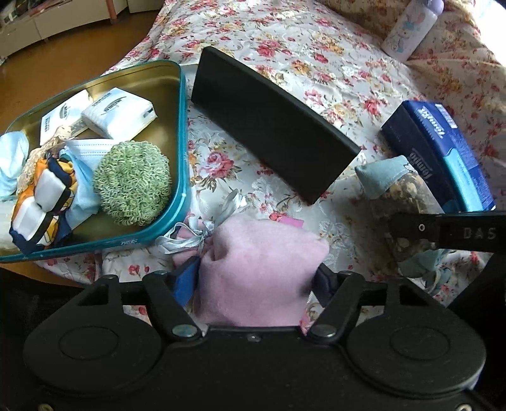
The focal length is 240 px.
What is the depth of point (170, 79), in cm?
23.9
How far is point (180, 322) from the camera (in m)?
0.063
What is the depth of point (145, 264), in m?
0.174
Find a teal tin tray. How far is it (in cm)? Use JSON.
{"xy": [158, 82], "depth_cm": 24.1}
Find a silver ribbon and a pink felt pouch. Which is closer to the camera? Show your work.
Silver ribbon: pixel (166, 244), depth ≈ 15.0 cm
Pink felt pouch: pixel (259, 267), depth ≈ 11.8 cm
Depths: 11.8 < 15.0
Answer: pink felt pouch
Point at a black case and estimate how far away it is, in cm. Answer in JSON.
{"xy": [294, 140], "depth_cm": 18.1}
